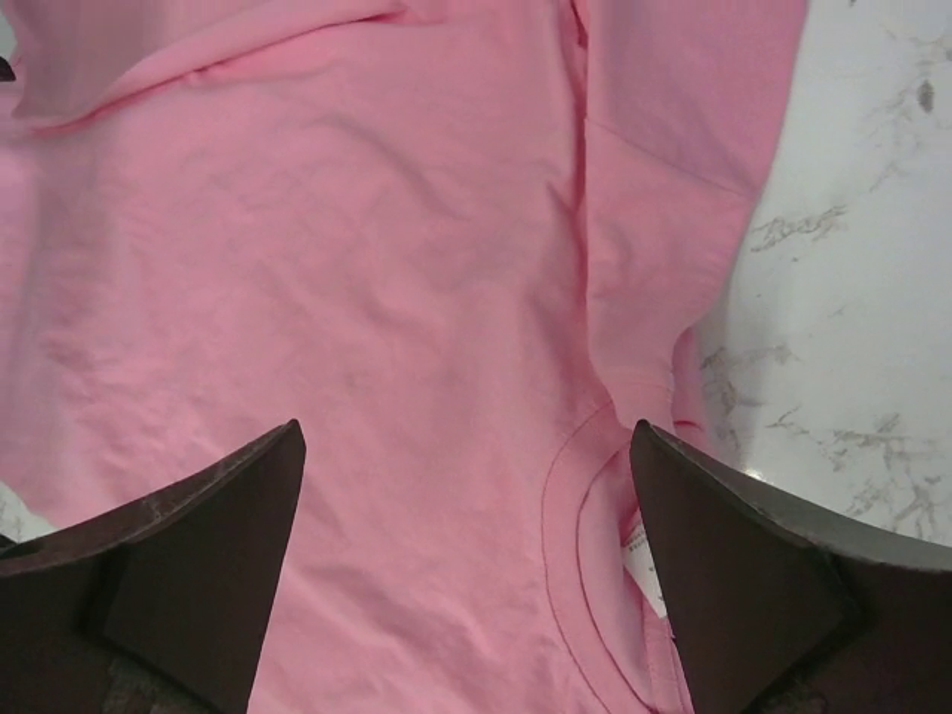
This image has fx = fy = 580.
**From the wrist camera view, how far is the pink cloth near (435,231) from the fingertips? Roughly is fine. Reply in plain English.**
The pink cloth near (435,231) sits 19 cm from the gripper's fingertips.

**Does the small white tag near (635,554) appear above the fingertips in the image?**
No.

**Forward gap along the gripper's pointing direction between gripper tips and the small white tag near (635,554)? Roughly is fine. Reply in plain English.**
Only counting the approach direction, the small white tag near (635,554) is forward of the fingertip plane by 2 cm.

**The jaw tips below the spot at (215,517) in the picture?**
No.

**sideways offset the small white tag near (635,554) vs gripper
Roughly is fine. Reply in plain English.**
The lateral move that lines the hand up with the small white tag near (635,554) is 8 cm right.

